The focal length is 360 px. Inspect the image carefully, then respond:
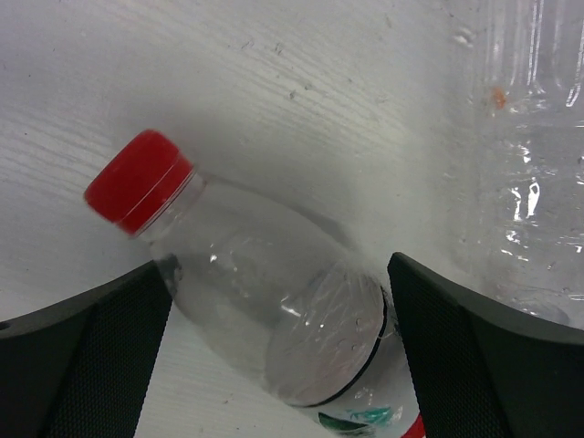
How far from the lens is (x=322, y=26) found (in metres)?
0.139

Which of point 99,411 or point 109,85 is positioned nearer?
point 99,411

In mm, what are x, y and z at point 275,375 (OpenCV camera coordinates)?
(-8, 53, 123)

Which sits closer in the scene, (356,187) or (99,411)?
(99,411)

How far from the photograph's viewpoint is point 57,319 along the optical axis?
81mm

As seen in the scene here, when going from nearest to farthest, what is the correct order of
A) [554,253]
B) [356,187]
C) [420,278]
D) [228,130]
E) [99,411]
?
[99,411], [420,278], [228,130], [356,187], [554,253]

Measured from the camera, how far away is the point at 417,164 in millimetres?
168

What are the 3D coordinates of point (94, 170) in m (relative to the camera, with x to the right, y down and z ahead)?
(-0.080, -0.020, 0.138)

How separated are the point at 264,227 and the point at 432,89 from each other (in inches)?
3.93

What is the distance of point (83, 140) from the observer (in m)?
0.134

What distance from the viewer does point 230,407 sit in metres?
0.190

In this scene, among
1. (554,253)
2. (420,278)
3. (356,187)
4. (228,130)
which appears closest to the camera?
(420,278)

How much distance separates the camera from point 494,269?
0.200m

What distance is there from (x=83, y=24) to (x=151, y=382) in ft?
0.516

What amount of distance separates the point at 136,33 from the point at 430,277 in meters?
0.132

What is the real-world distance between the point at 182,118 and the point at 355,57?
74mm

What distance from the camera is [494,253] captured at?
0.643 feet

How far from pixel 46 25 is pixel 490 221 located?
21.1 centimetres

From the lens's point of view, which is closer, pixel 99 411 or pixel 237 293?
pixel 99 411

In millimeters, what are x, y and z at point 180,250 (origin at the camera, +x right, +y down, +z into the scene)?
(-41, 10, 123)

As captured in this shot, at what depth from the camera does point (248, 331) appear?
0.399 feet

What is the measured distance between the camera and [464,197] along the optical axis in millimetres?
180

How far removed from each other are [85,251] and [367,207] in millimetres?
125
